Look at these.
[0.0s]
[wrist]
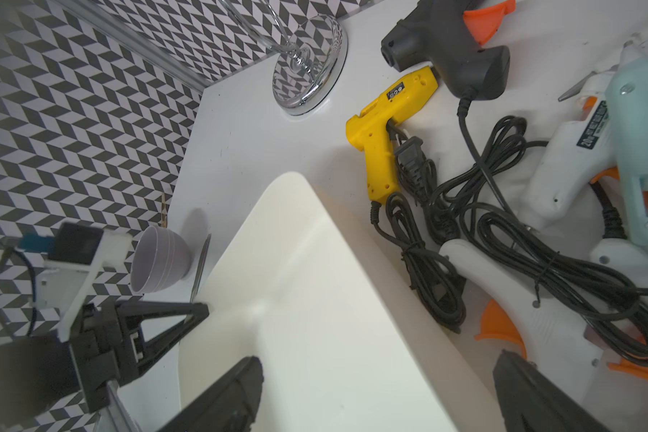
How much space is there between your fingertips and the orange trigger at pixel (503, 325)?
Approx. 5in
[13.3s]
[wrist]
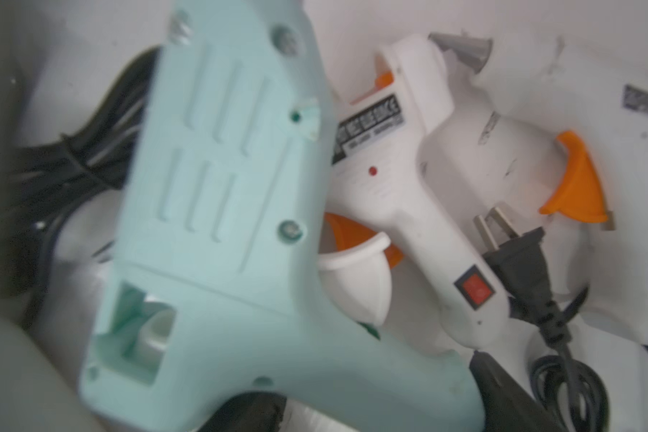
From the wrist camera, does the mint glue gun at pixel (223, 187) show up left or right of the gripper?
Left
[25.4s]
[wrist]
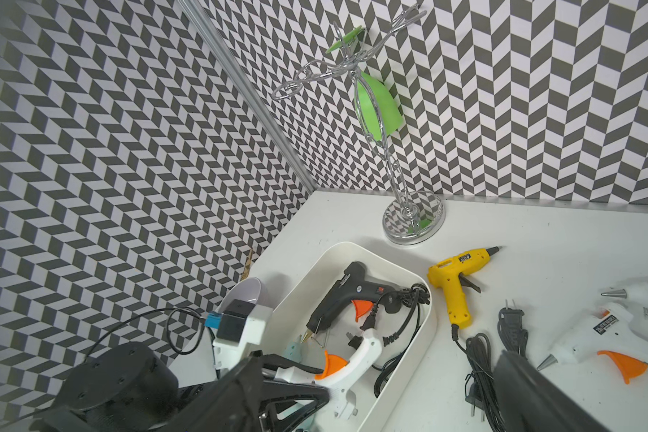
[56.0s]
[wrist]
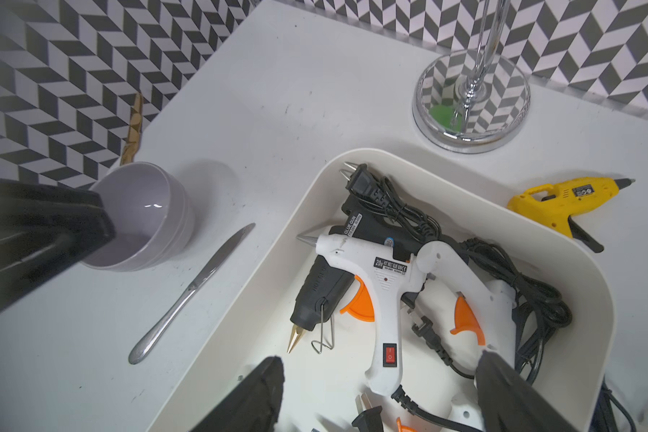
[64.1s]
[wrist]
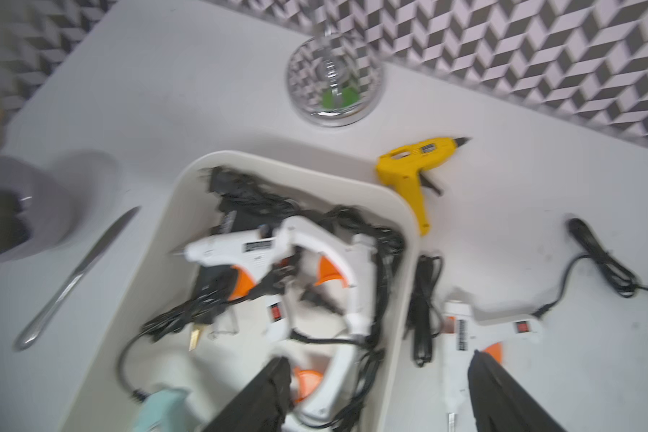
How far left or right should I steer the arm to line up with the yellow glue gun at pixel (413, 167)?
Right 3in
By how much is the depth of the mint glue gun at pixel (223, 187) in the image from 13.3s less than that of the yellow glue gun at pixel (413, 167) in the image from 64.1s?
11in
